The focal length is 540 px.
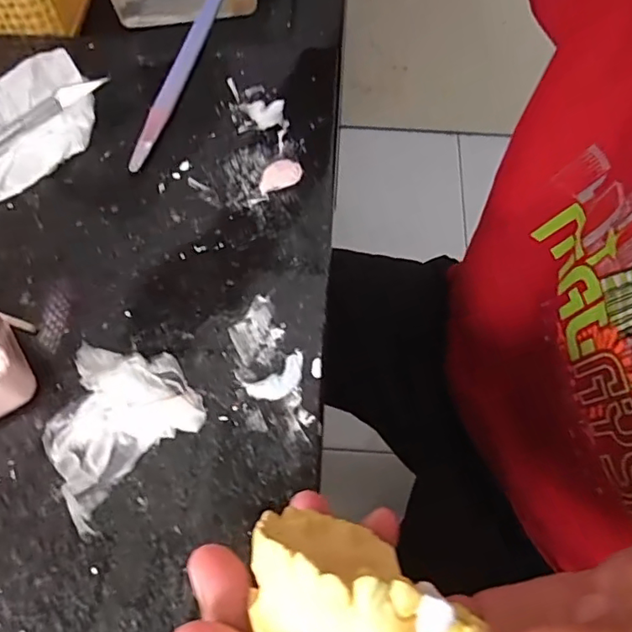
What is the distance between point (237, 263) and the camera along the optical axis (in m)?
0.23

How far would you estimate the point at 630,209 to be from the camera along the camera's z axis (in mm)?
253

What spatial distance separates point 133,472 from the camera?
18.7cm

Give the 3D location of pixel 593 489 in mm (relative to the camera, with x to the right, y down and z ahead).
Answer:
(169, 106, 325)

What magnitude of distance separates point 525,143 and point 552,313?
0.346 feet

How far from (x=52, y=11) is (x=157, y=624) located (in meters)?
0.31

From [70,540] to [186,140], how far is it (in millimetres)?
181

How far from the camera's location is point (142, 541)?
0.18 meters

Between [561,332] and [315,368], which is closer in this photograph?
[315,368]

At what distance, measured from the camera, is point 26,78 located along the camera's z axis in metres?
0.25

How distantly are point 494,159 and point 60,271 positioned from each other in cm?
131.8

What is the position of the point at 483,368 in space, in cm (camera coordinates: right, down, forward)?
(13.4, 4.2, 43.2)

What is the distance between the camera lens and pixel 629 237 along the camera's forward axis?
0.25 m

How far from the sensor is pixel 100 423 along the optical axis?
0.19 m

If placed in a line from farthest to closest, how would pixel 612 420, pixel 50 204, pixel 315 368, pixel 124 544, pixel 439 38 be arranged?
pixel 439 38, pixel 612 420, pixel 50 204, pixel 315 368, pixel 124 544

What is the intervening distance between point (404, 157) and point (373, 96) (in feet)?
0.56

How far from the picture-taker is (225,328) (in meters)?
0.21

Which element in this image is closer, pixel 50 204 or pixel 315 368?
pixel 315 368

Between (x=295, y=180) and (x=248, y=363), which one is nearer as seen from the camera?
(x=248, y=363)

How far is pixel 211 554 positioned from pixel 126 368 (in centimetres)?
9.0

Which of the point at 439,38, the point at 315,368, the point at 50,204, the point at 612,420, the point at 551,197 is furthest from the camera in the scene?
the point at 439,38

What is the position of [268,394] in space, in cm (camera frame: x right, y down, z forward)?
(-1.8, 3.0, 20.1)

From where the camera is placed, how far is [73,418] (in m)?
0.20
